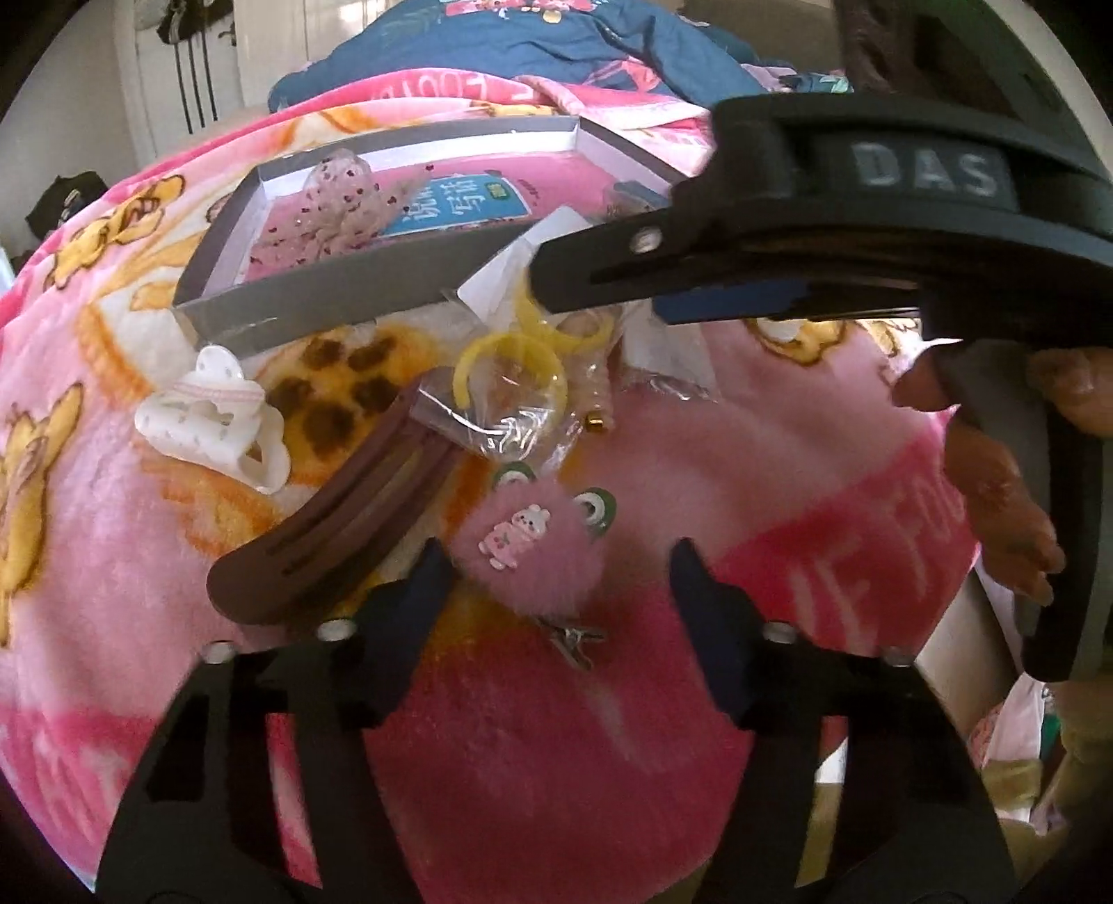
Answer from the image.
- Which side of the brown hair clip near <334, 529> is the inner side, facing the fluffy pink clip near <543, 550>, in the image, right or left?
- right
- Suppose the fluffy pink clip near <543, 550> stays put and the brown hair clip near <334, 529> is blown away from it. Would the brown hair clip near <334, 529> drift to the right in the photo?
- no
